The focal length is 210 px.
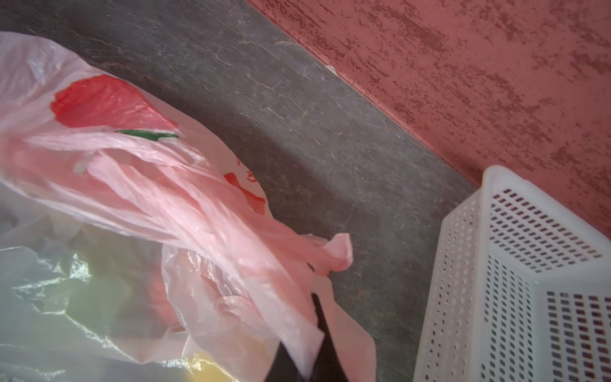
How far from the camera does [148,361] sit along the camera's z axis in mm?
154

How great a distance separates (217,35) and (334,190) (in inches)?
12.58

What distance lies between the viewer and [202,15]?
37.6 cm

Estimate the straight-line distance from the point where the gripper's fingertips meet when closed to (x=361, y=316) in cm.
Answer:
21.4

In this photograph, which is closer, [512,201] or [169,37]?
[512,201]

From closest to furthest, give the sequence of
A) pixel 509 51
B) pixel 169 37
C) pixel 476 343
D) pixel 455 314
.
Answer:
pixel 476 343 < pixel 455 314 < pixel 509 51 < pixel 169 37

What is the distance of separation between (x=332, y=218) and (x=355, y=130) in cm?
16.4

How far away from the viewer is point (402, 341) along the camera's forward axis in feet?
0.884

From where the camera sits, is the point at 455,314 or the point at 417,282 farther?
the point at 417,282

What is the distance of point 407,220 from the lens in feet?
1.122

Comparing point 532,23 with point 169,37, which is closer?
point 532,23

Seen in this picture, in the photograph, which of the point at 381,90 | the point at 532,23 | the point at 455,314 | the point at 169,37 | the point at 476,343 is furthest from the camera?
the point at 381,90

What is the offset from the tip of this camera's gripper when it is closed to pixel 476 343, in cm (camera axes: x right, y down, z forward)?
(14.9, 7.5, 8.7)

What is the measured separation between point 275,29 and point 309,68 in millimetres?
103

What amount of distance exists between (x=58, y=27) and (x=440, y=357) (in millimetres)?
605

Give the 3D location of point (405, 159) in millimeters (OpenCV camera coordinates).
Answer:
(189, -44, 390)

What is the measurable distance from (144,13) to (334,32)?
31.8cm

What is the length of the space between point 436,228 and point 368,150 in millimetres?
163

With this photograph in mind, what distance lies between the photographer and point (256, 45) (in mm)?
388

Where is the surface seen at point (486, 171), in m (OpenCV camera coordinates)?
(0.238, -0.017, 0.276)

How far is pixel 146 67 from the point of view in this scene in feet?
1.007

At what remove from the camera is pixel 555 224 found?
0.979 ft

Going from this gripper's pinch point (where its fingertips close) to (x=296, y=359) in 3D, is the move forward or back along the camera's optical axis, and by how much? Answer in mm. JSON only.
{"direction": "back", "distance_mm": 33}

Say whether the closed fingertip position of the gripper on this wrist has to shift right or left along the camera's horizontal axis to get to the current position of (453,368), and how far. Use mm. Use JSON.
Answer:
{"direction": "right", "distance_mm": 143}

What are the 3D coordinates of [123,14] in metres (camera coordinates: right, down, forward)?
(-0.275, -0.247, 0.329)

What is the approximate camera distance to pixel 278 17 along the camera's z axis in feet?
1.447

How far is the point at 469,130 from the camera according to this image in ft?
1.251
